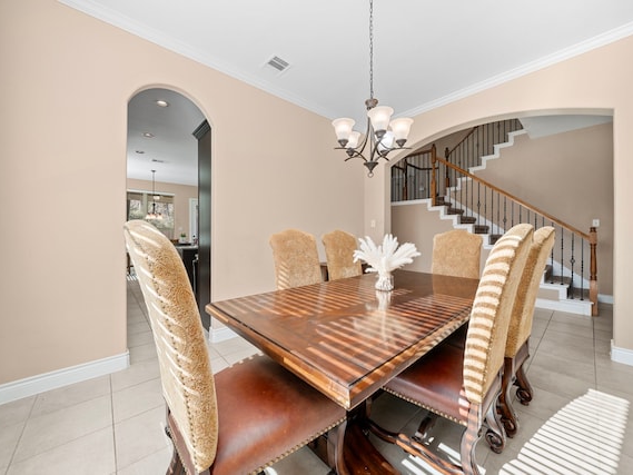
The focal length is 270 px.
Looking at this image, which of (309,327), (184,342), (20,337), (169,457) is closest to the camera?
(184,342)

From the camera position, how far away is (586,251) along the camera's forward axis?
4348 millimetres

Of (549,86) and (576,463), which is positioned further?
(549,86)

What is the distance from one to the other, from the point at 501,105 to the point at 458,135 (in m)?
4.14

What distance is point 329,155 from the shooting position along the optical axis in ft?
12.9

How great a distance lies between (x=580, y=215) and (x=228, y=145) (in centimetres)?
578

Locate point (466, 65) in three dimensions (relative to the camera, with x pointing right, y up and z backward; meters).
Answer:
(1.58, 1.80, -2.74)

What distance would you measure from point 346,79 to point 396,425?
3.28 m

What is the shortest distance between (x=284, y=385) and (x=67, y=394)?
6.21 ft

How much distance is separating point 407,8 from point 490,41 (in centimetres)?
96

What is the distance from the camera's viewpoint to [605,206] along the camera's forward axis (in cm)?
421

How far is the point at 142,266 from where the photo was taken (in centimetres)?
68

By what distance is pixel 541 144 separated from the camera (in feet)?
16.2

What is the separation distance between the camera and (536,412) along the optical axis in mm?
1635

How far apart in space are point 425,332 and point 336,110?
11.5 ft

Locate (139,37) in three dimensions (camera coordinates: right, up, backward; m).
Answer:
(-1.53, 1.74, -2.39)

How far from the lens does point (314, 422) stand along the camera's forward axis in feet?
3.14

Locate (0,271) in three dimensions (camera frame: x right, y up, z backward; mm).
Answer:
(-2099, -230, -1865)

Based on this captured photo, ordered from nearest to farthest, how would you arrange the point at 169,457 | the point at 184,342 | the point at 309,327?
the point at 184,342
the point at 309,327
the point at 169,457

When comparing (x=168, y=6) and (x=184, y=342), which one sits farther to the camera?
(x=168, y=6)

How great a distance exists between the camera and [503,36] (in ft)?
7.68

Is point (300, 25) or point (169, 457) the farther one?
point (300, 25)

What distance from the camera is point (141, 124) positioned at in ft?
13.9
